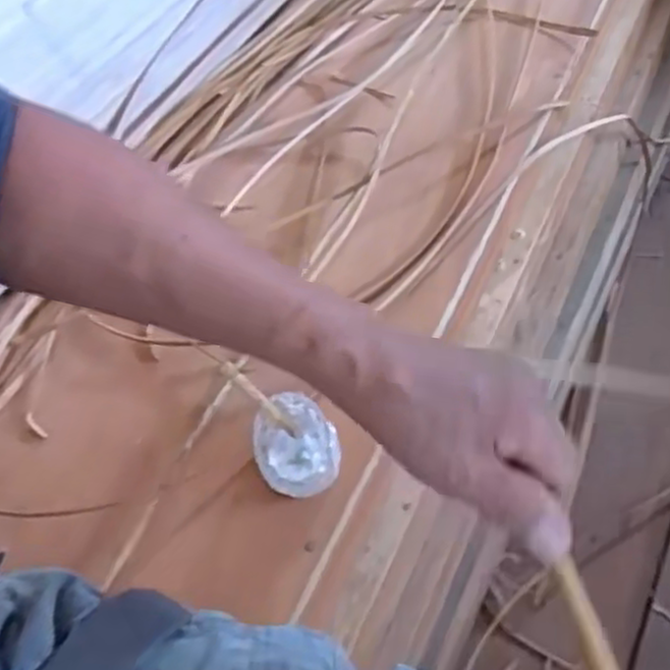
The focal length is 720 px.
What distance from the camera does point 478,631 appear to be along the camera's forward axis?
2.422ft

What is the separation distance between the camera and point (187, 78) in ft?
2.320

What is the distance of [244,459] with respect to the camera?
53.1 centimetres

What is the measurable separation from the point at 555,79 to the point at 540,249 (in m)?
0.164

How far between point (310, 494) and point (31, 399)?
0.764 feet

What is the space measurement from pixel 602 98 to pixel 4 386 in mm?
631

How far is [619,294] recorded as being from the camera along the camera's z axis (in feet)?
2.928

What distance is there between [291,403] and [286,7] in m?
0.462

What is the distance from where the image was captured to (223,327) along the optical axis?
355 mm

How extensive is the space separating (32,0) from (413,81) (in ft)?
1.086

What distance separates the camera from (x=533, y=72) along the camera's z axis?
2.100 ft

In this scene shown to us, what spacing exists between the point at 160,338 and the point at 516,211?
31.3cm

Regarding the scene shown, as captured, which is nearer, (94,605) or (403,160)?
(94,605)

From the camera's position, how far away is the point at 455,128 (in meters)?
0.607

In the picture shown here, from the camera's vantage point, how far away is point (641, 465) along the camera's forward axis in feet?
2.519

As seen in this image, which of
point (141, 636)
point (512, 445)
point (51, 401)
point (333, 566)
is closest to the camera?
point (512, 445)

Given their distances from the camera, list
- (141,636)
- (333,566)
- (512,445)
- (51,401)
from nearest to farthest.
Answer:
(512,445)
(141,636)
(333,566)
(51,401)

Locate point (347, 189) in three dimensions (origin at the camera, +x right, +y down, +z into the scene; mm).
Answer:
(11, -123, 606)

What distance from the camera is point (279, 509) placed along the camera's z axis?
0.514 m

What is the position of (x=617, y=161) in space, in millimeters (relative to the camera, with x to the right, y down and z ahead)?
(323, -195, 764)

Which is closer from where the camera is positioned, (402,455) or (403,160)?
(402,455)

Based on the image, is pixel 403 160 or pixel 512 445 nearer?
pixel 512 445

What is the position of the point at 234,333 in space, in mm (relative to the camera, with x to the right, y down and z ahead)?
(-44, -3, 356)
